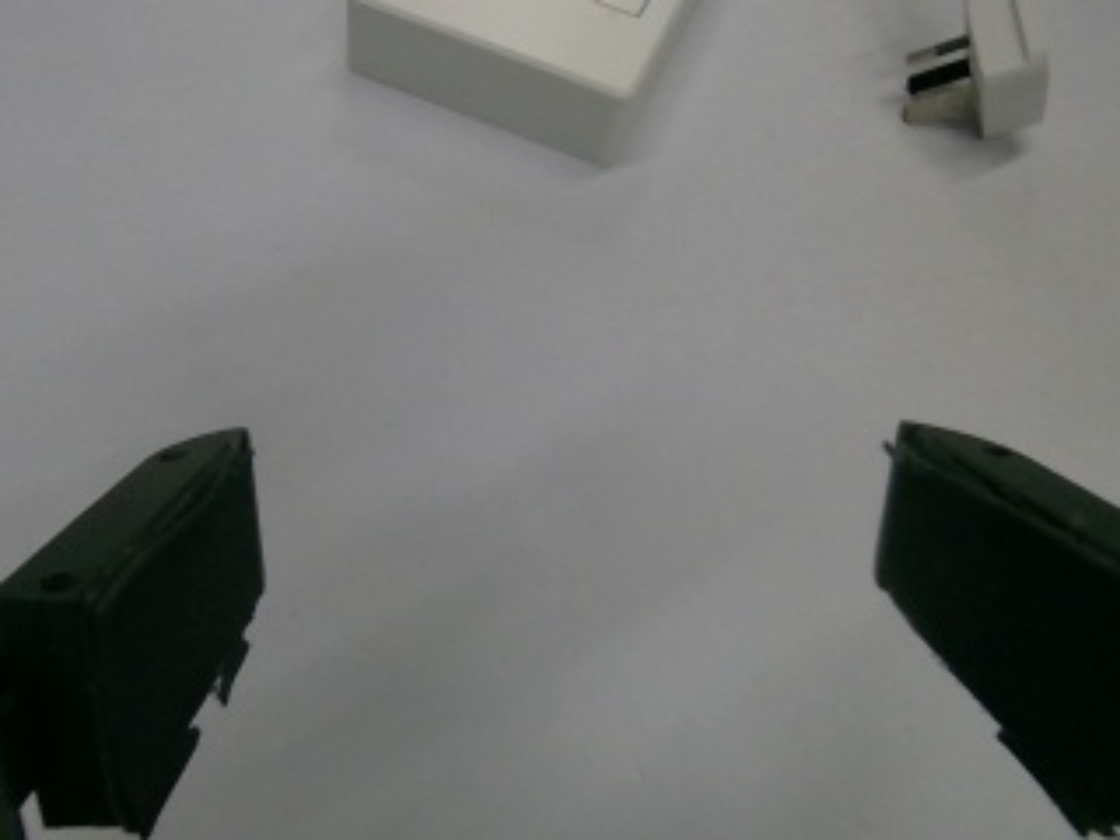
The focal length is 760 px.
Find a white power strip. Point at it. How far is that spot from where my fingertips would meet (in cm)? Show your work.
Where the fingertips would meet: pixel (551, 471), depth ≈ 11.4 cm
White power strip: pixel (540, 64), depth ≈ 20.2 cm
Forward = object depth - fingertip depth = 20.2 - 11.4 = 8.8 cm
Right of the fingertips ≈ 0.5 cm
Down from the fingertips ≈ -10.3 cm
Straight-line distance = sqrt(forward^2 + right^2 + down^2) = sqrt(8.8^2 + 0.5^2 + (-10.3)^2) = 13.6 cm
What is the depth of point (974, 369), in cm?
19.9
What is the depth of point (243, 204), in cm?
20.1
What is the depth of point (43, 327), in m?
0.18
